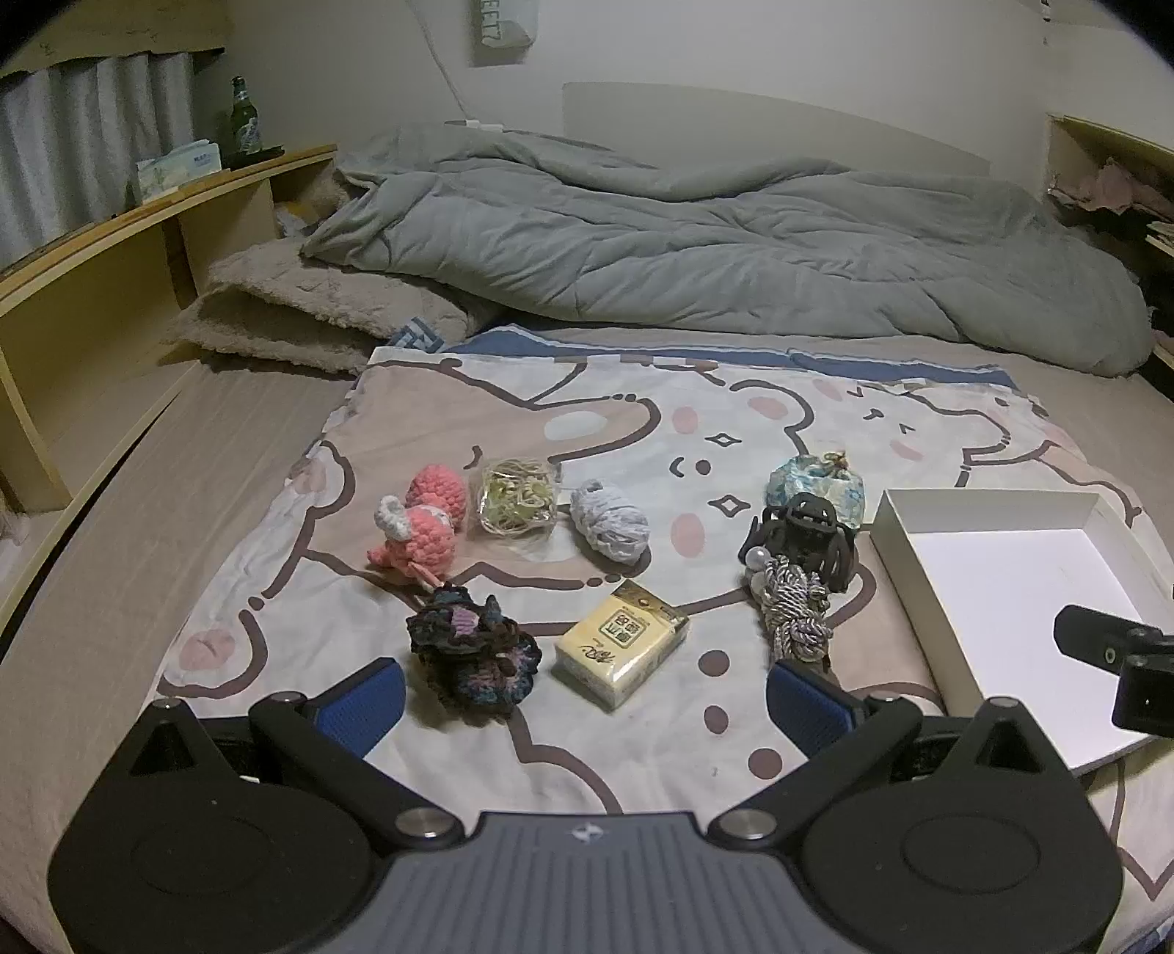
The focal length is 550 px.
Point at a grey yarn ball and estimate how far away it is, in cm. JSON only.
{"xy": [611, 519], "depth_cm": 41.5}
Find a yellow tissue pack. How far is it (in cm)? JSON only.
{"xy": [622, 654], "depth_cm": 33.6}
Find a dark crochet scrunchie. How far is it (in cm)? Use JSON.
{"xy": [474, 654], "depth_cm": 31.2}
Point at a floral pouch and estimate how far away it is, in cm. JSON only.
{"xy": [815, 481], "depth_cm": 45.6}
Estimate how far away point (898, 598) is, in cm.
39.0
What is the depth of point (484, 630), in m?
0.308
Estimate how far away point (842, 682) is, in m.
0.335
